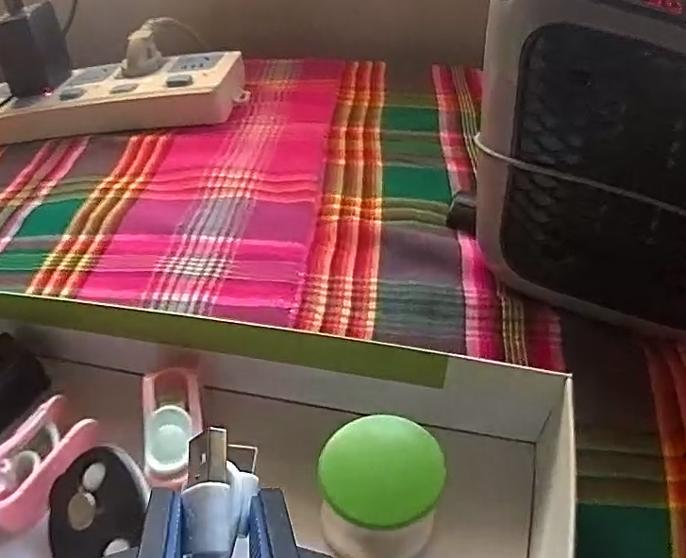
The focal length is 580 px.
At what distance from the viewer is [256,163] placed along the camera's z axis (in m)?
0.319

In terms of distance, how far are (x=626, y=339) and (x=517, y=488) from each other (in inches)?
3.51

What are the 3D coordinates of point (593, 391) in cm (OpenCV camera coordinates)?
(9.5, 3.8, 20.0)

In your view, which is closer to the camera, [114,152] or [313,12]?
[114,152]

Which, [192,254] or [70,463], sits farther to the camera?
[192,254]

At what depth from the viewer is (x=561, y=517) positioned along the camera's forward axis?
13.2cm

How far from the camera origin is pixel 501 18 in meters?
0.178

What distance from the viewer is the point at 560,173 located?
0.614 ft

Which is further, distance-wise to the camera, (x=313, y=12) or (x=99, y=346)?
(x=313, y=12)

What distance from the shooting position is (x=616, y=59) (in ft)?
0.526

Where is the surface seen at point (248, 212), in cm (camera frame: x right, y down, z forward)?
(-4.5, -3.3, 28.1)

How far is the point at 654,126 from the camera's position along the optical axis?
16.6 cm

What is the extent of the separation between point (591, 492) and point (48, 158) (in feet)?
1.188

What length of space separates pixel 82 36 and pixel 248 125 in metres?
0.287

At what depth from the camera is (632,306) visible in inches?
7.99

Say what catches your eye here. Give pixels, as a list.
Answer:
- short white USB cable [213,531]

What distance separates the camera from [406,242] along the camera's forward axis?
261 millimetres

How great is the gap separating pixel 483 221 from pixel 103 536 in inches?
6.78
